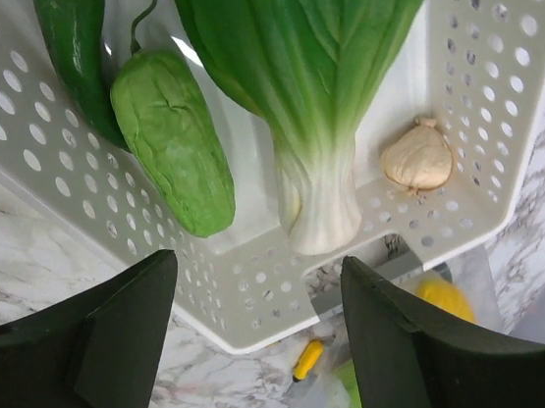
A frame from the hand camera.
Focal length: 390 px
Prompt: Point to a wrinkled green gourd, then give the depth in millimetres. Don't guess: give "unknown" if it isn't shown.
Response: 171,137, 175 millimetres

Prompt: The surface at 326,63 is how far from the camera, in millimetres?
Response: approximately 147 millimetres

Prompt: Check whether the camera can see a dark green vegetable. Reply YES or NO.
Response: YES

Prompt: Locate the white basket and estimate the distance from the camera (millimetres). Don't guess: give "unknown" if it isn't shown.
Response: 249,319, 270 millimetres

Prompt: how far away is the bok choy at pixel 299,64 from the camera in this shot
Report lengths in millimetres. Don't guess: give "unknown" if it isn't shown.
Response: approximately 147 millimetres

